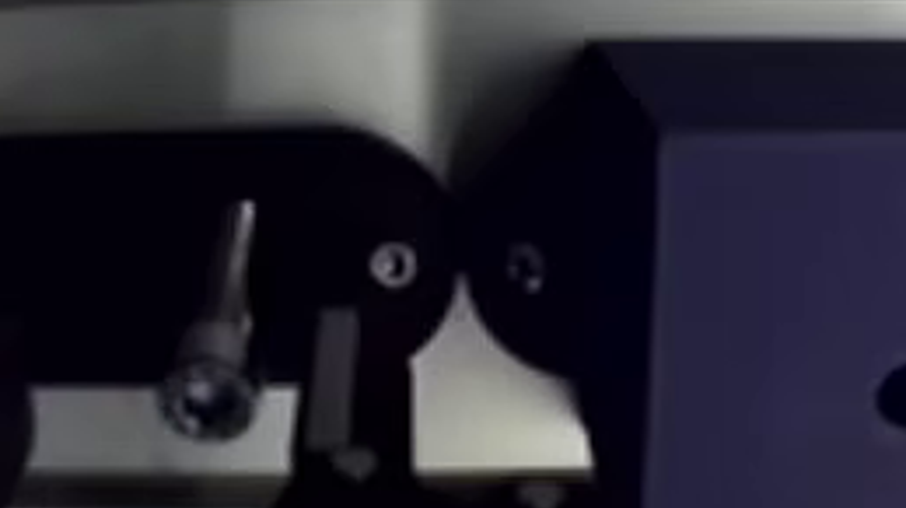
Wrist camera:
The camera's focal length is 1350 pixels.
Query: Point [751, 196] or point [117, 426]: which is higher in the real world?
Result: It's point [751, 196].
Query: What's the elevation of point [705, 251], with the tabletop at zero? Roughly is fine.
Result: It's 7 cm up.
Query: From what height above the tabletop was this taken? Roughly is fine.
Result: The camera is at 23 cm.
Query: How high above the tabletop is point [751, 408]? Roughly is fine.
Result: It's 7 cm up.
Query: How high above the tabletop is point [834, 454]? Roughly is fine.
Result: Its height is 7 cm.
